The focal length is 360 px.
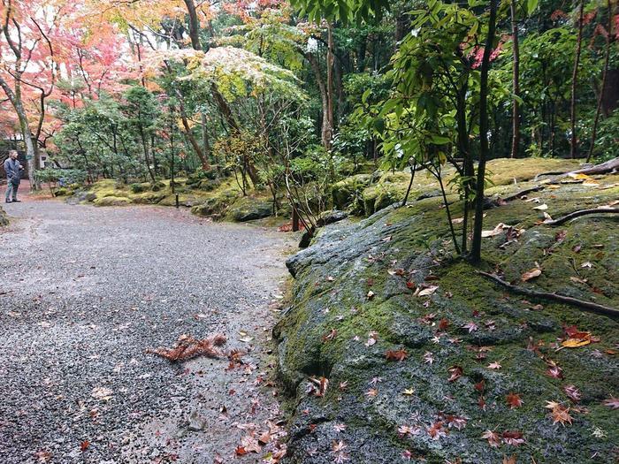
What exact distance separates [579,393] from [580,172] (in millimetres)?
3541

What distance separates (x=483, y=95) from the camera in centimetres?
241

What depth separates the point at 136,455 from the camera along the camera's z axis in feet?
7.73

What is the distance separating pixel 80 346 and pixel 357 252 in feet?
9.85

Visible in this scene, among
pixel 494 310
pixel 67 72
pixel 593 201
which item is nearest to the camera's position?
pixel 494 310

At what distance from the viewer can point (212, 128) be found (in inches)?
612

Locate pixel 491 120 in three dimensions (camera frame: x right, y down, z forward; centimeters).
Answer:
(433, -265, 852)

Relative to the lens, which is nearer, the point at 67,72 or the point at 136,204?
the point at 136,204

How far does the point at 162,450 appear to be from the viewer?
241cm

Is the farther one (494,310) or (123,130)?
(123,130)

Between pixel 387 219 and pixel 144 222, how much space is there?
850cm

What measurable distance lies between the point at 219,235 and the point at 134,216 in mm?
4301

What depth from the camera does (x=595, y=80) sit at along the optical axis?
23.9 feet

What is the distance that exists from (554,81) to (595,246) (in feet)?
16.9

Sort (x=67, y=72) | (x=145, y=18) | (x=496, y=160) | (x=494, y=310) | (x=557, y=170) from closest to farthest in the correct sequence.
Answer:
(x=494, y=310), (x=557, y=170), (x=496, y=160), (x=145, y=18), (x=67, y=72)

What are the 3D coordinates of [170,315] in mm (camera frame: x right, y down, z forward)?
(-1731, 1033, 4449)

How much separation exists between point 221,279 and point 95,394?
116 inches

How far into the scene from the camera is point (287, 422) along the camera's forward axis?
2.50 m

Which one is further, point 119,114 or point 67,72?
point 67,72

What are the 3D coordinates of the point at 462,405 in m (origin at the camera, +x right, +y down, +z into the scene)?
(0.81, 0.92, 1.90)

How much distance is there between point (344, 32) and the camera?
1285cm

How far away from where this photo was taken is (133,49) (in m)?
19.6

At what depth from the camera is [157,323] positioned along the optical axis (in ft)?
13.8
